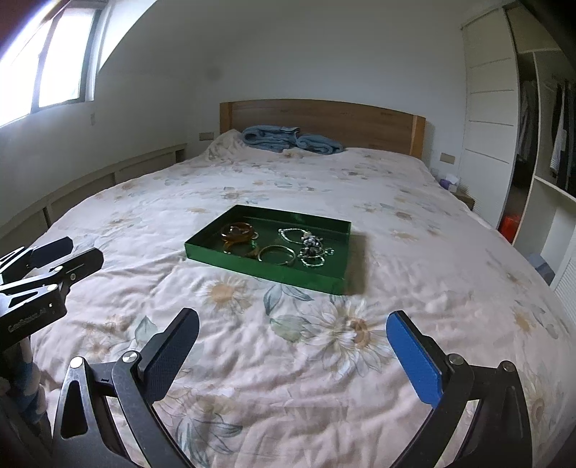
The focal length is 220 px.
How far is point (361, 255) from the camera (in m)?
0.44
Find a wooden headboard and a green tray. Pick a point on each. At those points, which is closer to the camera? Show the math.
Wooden headboard: pixel (359, 125), depth ≈ 161.6 cm
Green tray: pixel (202, 249), depth ≈ 38.3 cm
Comparison: 38.3 < 161.6
Answer: green tray
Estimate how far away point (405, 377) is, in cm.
20.8
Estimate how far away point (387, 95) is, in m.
1.48
